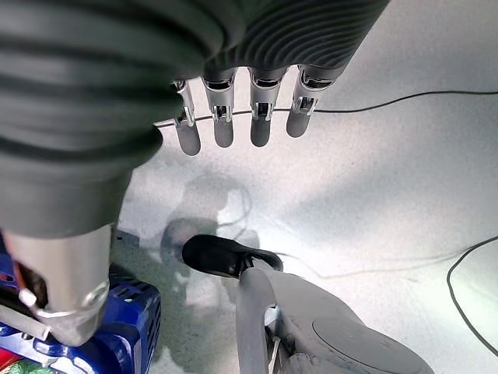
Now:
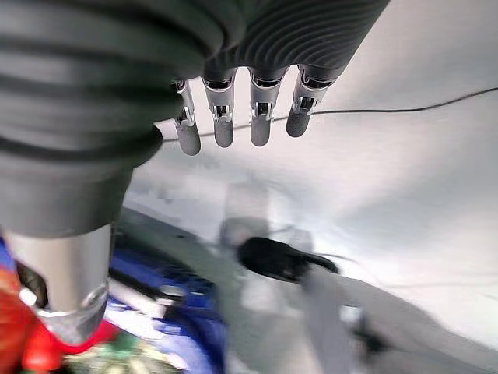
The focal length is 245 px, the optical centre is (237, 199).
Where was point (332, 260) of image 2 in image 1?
[276, 254]
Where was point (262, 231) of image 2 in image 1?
[209, 229]
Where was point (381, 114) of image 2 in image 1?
[322, 112]
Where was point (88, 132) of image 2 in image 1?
on the gripper
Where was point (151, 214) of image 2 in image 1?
hidden
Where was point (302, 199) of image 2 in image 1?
[248, 195]
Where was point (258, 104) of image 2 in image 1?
on the gripper
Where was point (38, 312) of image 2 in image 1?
on the gripper
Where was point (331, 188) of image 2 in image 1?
[275, 184]
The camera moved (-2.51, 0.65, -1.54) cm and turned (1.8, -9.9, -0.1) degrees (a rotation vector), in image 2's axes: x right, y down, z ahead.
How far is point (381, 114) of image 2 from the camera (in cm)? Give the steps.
Match in image 1: (322, 112)
Lens distortion: small
With the camera's turn undone = (322, 112) rotated by (-1.8, 9.9, 0.1) degrees = (372, 114)
Disparity in x = 372 - 381 = -9 px, too small to triangulate
Depth ≈ 49.8 cm
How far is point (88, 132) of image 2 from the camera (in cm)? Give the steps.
Match in image 1: it moves with the camera, so can't triangulate
Depth ≈ 4.0 cm
